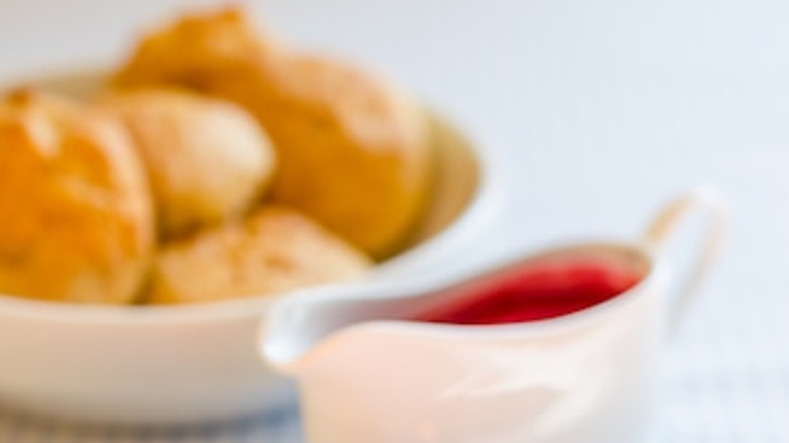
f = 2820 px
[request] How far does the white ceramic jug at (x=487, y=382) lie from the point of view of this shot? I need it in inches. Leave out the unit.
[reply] 27.3
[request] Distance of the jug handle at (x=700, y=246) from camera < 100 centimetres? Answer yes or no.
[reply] yes
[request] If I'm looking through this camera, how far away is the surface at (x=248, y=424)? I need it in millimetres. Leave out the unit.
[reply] 791
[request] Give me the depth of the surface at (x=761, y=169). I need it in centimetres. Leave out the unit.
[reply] 94.1
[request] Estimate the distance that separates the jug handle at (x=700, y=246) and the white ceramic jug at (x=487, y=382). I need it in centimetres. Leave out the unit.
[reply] 12.8
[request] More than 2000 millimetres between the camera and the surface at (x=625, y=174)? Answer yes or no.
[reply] no
